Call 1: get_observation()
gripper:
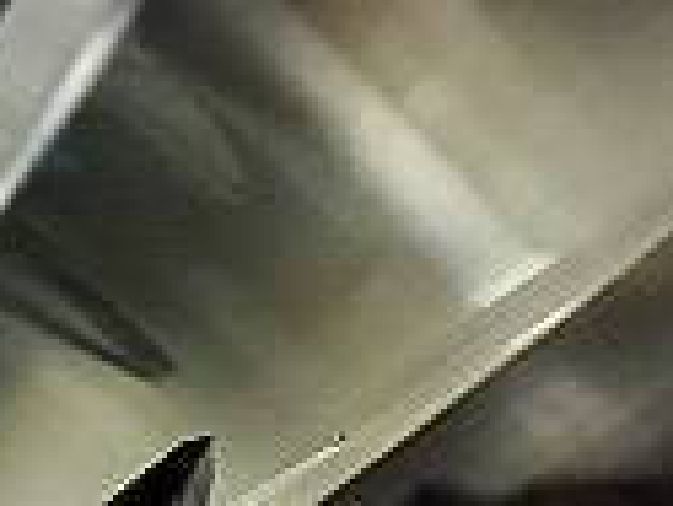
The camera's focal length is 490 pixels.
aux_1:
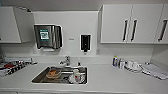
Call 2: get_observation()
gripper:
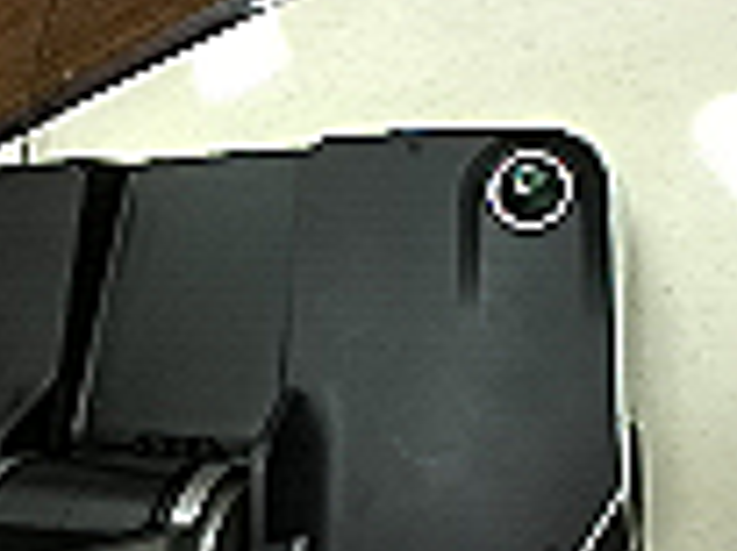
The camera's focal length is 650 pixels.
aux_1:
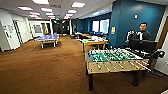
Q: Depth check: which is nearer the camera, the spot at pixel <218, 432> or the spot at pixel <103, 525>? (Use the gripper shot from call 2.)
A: The spot at pixel <103, 525>.
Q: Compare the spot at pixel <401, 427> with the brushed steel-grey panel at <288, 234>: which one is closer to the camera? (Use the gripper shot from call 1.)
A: The brushed steel-grey panel at <288, 234>.
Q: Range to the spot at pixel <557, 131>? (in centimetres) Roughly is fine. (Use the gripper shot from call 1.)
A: 10cm.
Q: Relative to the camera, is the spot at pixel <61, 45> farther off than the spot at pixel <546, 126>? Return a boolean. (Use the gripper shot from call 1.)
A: False
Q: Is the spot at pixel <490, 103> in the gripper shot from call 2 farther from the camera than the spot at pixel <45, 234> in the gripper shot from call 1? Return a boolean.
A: True
